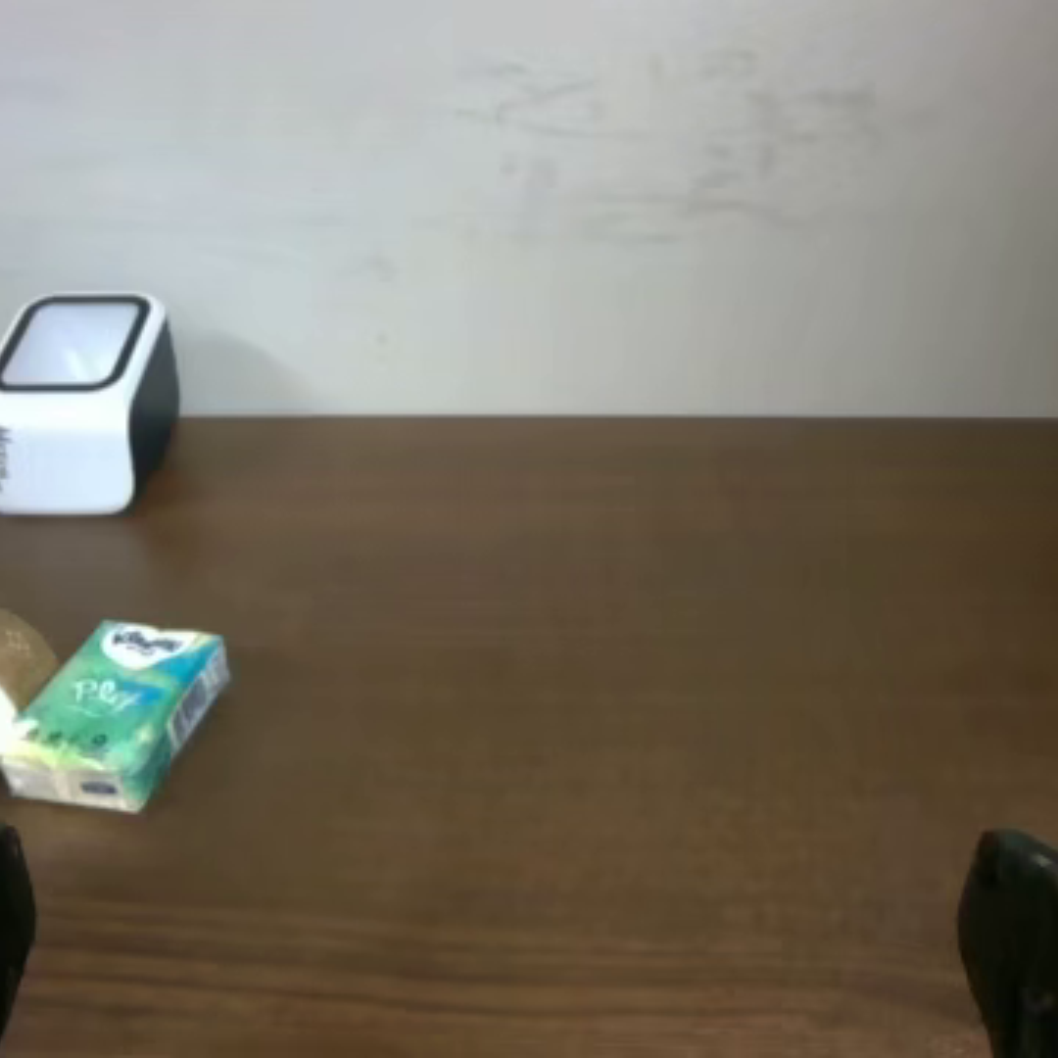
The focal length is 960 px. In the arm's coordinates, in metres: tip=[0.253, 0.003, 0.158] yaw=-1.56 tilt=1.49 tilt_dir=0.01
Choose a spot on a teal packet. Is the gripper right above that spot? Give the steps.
Teal packet: pixel (104, 730)
Spot straight below the gripper: below the picture
Gap right in the picture ≈ -0.135 m
Gap up in the picture ≈ 0.182 m
Picture right, in the arm's axes = (cos(yaw), sin(yaw)) = (cos(-1.56), sin(-1.56)) = (0.011, -1.000)
Picture up, in the arm's axes = (-sin(yaw), cos(yaw)) = (1.000, 0.011)
Move = gap right × picture right + gap up × picture up = -0.135 × (0.011, -1.000) + 0.182 × (1.000, 0.011) = (0.181, 0.137) m
New position = tip + move = (0.253, 0.003) + (0.181, 0.137) = (0.434, 0.140) m
Length of the move = √(0.181² + 0.137²) = 0.227 m
Lined up (within 0.02 m)? 0.227 ≥ 0.02, so no
